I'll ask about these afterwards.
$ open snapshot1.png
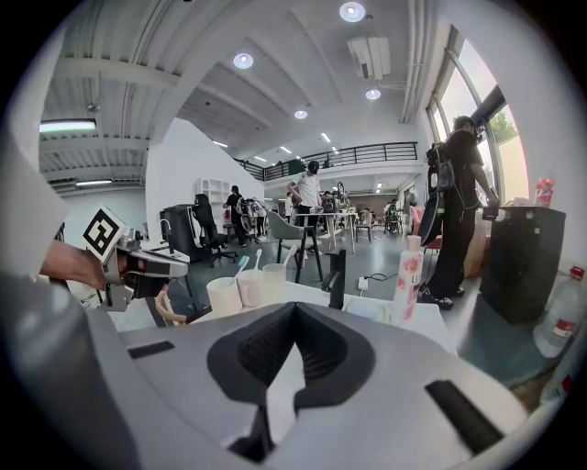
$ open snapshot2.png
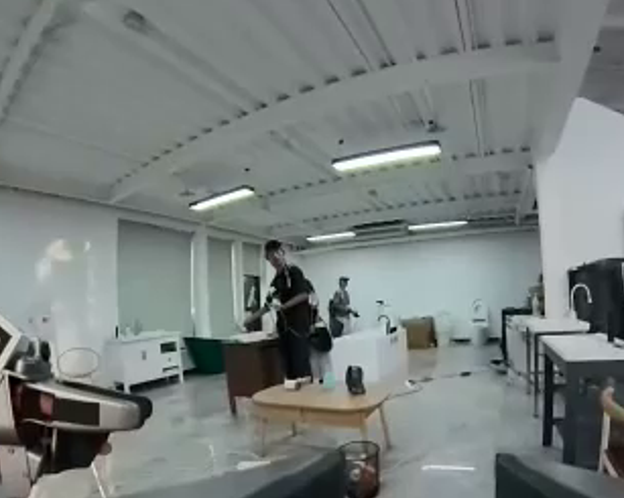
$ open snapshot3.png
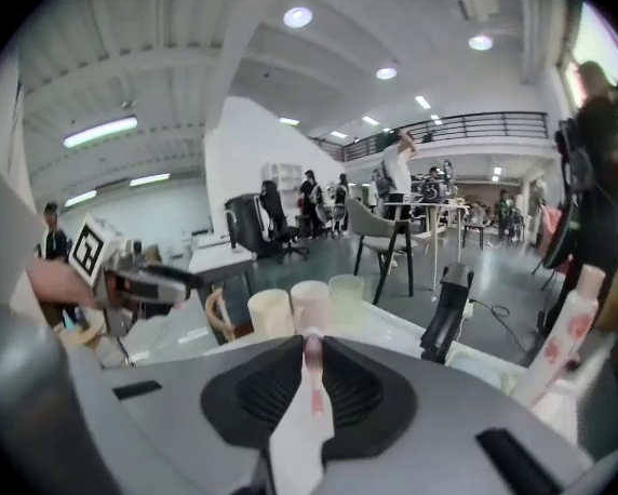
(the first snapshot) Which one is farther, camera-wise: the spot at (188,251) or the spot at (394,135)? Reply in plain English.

The spot at (394,135), by depth.

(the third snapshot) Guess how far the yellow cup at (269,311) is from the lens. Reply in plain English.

The yellow cup at (269,311) sits about 1 foot away.

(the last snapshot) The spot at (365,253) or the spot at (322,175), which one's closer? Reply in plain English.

The spot at (365,253) is closer.

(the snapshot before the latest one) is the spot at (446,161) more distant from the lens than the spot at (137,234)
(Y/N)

N

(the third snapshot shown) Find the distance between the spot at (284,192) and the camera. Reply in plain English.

About 14 feet.

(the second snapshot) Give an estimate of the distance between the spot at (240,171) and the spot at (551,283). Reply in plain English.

Somewhere around 14 feet.

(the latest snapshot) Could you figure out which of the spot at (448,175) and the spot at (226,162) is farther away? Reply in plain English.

Farther: the spot at (226,162)

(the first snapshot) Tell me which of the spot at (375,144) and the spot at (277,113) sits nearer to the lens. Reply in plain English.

The spot at (375,144) sits closer.

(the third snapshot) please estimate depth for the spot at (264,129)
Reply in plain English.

12 feet from the camera.

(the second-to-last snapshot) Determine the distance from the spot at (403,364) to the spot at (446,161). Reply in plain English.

Somewhere around 11 feet.

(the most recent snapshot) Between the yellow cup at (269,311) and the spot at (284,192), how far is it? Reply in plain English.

I get 14 feet.

